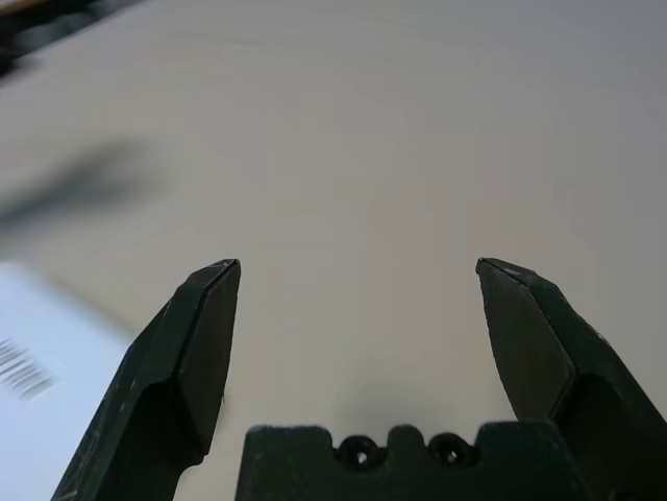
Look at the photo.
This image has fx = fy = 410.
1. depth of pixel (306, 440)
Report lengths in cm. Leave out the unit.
6.0
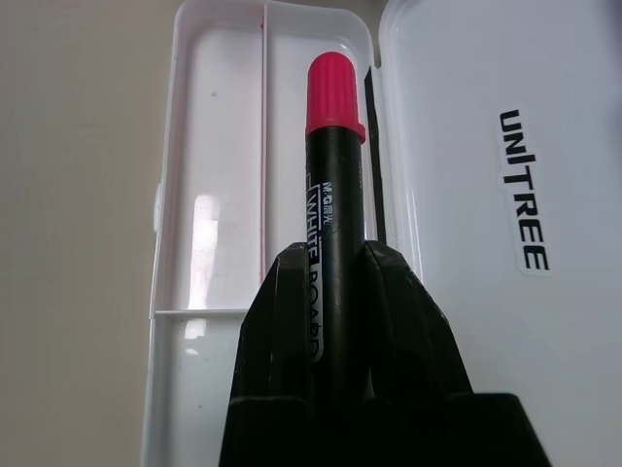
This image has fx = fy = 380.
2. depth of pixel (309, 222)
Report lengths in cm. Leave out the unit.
11.2
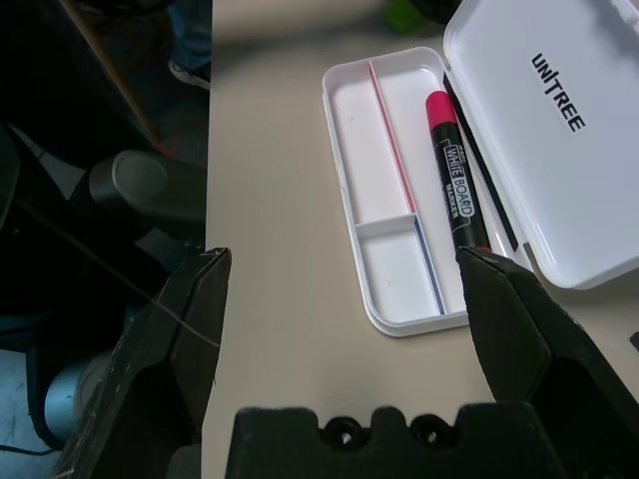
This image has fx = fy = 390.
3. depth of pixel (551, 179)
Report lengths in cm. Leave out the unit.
19.8
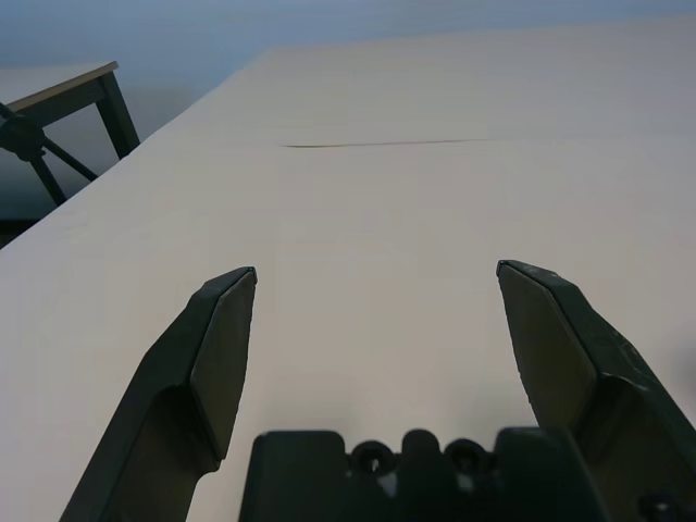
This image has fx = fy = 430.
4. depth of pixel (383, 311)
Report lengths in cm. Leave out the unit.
23.5
